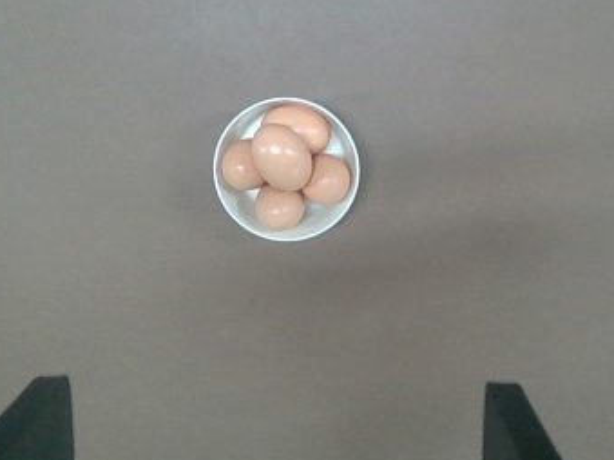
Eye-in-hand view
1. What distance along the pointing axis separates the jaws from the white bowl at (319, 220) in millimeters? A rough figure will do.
416
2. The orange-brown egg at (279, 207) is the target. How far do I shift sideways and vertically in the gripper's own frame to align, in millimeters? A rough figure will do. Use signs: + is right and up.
[-26, -40]
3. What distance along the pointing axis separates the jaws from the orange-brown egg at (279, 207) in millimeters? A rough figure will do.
403
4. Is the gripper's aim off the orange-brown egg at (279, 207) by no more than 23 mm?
no
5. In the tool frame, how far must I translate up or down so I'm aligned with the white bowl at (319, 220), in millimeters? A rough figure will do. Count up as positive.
-53
